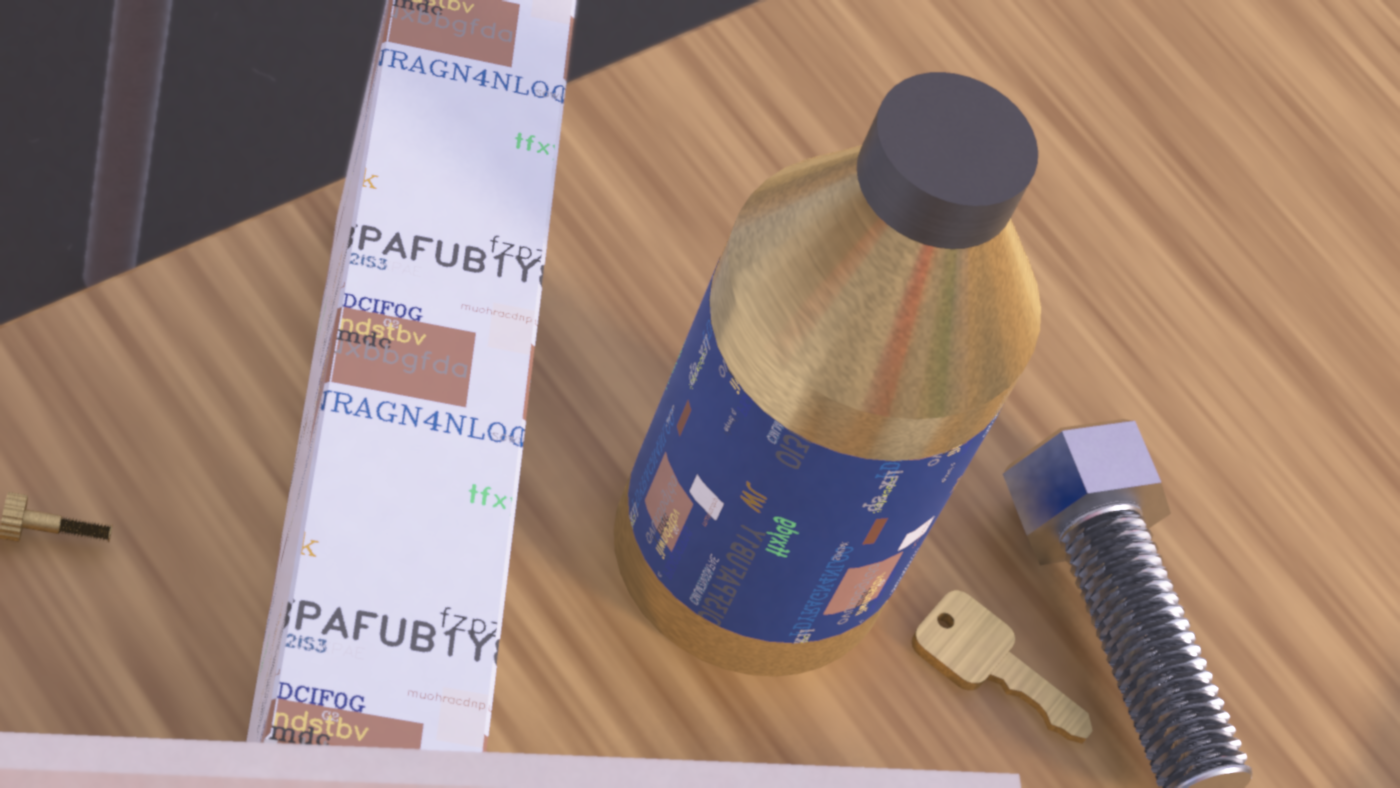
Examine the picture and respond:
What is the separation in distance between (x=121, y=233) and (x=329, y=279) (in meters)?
1.02

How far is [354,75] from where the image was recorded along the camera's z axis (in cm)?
179.4

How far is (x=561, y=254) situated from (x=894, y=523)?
0.13 metres

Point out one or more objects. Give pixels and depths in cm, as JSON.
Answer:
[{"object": "bolt", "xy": [44, 522], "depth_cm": 59.0}, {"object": "bottle", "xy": [835, 383], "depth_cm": 53.4}]

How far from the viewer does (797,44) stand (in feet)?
2.36

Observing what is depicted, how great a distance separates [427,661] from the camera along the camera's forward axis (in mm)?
499

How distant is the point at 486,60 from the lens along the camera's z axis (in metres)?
0.58

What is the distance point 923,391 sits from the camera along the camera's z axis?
21.05 inches

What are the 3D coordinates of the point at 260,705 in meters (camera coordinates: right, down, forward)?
(-0.081, 0.057, 0.538)

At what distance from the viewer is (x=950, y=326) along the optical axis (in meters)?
0.53

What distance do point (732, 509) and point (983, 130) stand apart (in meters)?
0.10

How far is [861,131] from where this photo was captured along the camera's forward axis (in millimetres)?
709

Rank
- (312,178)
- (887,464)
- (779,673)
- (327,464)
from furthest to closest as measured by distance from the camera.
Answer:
1. (312,178)
2. (779,673)
3. (887,464)
4. (327,464)

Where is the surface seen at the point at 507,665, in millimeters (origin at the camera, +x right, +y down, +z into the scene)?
(-40, 56, 605)

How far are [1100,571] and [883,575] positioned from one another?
0.196 ft

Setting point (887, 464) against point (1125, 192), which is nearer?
point (887, 464)

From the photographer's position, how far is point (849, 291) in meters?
0.53

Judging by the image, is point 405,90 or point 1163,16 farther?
point 1163,16
